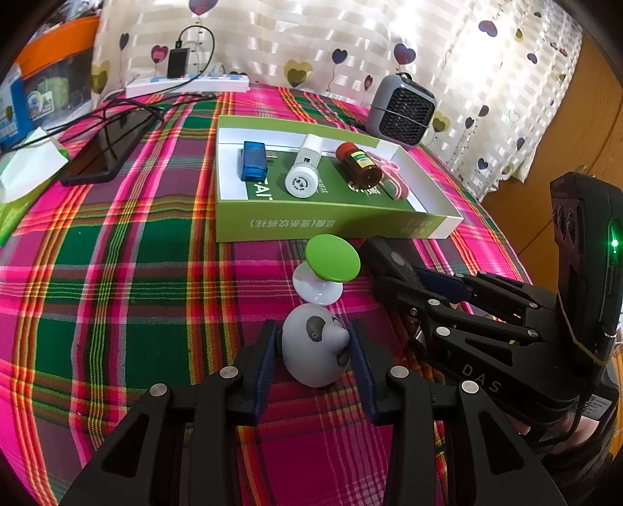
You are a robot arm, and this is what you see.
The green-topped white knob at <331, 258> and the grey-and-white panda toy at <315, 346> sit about 5.0 cm from each other.
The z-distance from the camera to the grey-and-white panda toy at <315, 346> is 10.6 cm.
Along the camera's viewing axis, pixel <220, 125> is 20.4 cm out.
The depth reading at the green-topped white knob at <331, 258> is 13.2 cm.
